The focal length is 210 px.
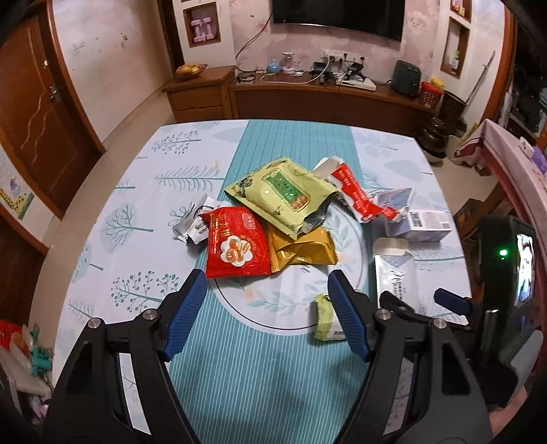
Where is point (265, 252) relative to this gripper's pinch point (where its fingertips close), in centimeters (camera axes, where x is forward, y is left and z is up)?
(11.0, 0.4, -0.9)

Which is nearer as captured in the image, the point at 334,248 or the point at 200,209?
the point at 334,248

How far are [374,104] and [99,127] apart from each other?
273.1cm

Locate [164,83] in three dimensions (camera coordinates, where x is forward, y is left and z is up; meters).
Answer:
(2.534, 1.654, 2.086)

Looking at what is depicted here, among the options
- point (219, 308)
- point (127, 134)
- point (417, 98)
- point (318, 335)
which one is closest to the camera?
point (318, 335)

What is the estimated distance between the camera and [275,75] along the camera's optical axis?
1.464m

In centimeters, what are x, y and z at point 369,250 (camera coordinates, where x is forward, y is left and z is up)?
(24.9, -13.0, -4.5)

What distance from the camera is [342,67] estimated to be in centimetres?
136.6

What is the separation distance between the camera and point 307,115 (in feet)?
4.940

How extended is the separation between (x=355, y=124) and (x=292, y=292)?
1.673 m

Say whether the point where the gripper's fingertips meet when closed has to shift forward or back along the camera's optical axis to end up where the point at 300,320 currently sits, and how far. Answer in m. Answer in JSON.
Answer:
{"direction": "forward", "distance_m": 0.075}

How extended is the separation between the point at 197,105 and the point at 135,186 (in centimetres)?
133.0

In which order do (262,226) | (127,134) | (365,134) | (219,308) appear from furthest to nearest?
(127,134)
(365,134)
(262,226)
(219,308)

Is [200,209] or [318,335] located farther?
[200,209]

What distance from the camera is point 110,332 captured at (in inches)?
2.42

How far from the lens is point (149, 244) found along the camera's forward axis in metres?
0.270

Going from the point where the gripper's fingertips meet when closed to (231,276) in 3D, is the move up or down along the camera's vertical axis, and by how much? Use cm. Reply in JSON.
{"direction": "down", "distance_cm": 3.2}

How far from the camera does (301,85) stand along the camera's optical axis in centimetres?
131.5

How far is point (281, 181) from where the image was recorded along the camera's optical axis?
0.287 m

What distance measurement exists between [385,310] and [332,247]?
16.1cm

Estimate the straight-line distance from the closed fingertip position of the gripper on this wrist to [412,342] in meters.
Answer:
0.094

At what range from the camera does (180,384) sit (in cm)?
16.4

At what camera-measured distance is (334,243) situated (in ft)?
0.845

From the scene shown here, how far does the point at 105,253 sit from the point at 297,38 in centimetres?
193.9

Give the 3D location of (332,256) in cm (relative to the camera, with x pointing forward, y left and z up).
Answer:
(22.8, -7.2, -4.7)

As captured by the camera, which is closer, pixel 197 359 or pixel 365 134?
pixel 197 359

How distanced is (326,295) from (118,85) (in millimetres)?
2922
